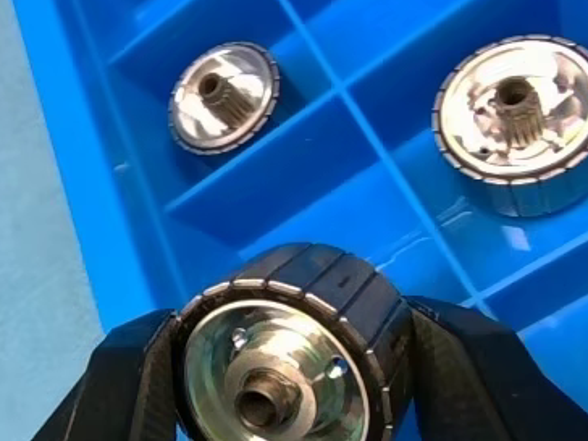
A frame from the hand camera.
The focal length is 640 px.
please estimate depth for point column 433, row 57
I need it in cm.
In this image, the depth of point column 433, row 57 is roughly 15.1 centimetres.

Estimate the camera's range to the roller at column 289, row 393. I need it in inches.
The roller at column 289, row 393 appears at a camera distance of 3.7 inches.

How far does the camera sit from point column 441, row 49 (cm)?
Seen from the camera, point column 441, row 49 lies at a depth of 15.0 centimetres.

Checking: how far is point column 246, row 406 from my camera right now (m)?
Looking through the camera, point column 246, row 406 is about 0.097 metres away.

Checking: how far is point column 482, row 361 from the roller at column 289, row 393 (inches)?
A string stretched from point column 482, row 361 to the roller at column 289, row 393 would measure 1.1 inches.

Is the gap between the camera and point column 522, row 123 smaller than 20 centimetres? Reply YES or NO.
YES.

